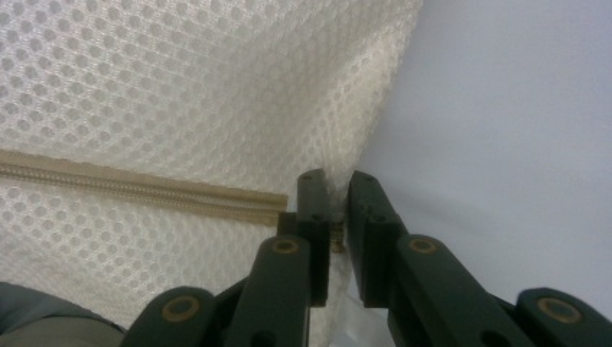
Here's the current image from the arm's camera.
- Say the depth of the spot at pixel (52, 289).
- Roughly 138 millimeters
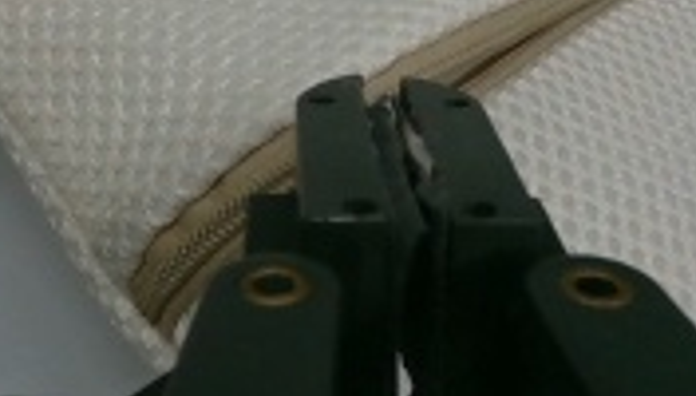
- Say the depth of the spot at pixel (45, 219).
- Roughly 158 millimeters
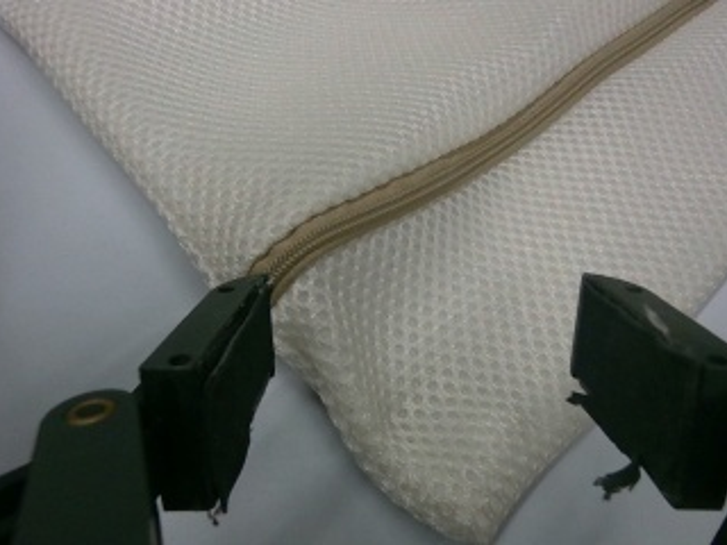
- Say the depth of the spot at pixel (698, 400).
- Roughly 64 millimeters
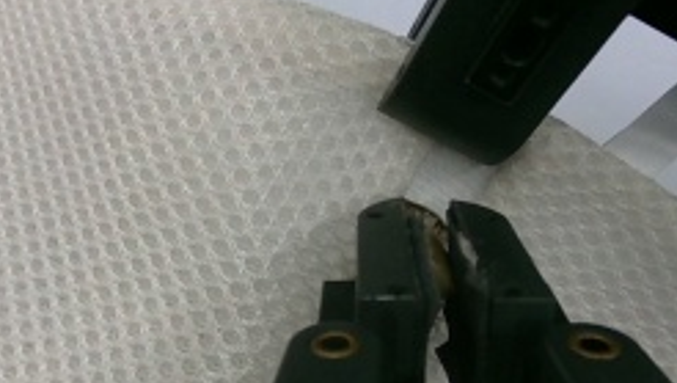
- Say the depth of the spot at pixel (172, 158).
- Roughly 147 millimeters
